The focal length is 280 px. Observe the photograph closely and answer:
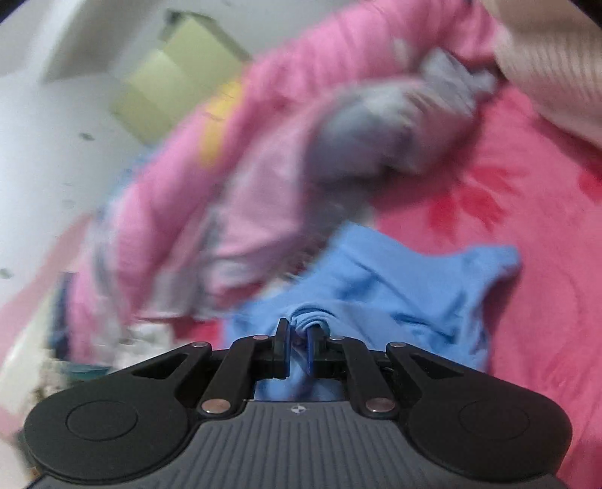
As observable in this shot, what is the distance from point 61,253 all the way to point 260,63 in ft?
4.783

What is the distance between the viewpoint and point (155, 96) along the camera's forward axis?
5.784ft

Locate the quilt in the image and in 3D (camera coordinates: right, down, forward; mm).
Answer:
(226, 169), at (-108, -132, 402)

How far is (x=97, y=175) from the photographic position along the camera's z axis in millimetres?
1546

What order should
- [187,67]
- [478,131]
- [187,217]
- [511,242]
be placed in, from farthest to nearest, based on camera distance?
[187,67], [187,217], [478,131], [511,242]

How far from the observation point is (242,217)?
1.252 feet

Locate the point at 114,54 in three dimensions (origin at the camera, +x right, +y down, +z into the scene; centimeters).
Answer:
(-186.2, -205.9, 183.1)

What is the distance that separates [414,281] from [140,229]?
1.362 ft

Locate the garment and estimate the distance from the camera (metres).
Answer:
(395, 286), 0.185 metres

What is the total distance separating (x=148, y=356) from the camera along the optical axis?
0.430 m

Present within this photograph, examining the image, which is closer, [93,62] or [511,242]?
[511,242]

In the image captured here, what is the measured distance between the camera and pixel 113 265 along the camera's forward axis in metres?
0.430

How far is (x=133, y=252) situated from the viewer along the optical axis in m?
0.424

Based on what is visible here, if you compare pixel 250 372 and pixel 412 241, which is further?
pixel 412 241

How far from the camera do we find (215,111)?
391 millimetres

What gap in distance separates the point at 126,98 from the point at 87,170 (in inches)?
30.84

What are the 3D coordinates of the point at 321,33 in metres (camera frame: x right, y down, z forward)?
(0.039, -0.359, 0.346)

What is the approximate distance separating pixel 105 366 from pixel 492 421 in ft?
2.475

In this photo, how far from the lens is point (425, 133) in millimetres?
257
